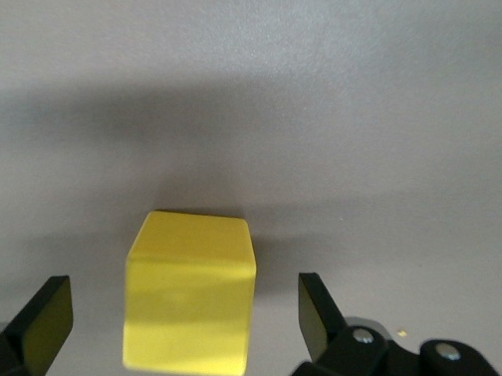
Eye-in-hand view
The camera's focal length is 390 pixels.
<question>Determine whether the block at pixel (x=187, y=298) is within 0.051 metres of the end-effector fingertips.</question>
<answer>yes</answer>
